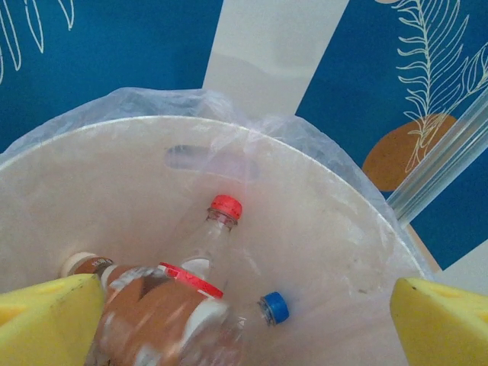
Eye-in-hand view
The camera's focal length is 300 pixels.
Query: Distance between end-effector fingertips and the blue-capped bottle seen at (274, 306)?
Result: From the fingertips, the distance to the blue-capped bottle seen at (274, 306) comes to 23.5 cm.
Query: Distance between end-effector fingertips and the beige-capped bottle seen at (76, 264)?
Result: From the fingertips, the distance to the beige-capped bottle seen at (76, 264) comes to 19.7 cm.
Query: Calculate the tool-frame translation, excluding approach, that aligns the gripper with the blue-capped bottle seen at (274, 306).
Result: The in-plane displacement from the gripper axis to the blue-capped bottle seen at (274, 306) amounts to 3.0 cm to the right and 17.9 cm down.
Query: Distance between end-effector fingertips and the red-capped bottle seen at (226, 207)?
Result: From the fingertips, the distance to the red-capped bottle seen at (226, 207) comes to 18.9 cm.
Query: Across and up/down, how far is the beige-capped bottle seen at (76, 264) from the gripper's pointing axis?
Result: The in-plane displacement from the gripper axis to the beige-capped bottle seen at (76, 264) amounts to 13.4 cm to the left and 9.1 cm down.
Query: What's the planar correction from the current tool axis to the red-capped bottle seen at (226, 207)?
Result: In the gripper frame, pointing the fingers straight at the red-capped bottle seen at (226, 207) calls for a shift of 1.8 cm to the left and 7.5 cm down.
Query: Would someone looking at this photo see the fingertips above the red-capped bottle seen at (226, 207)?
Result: No.
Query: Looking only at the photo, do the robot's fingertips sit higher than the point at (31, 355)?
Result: Yes.
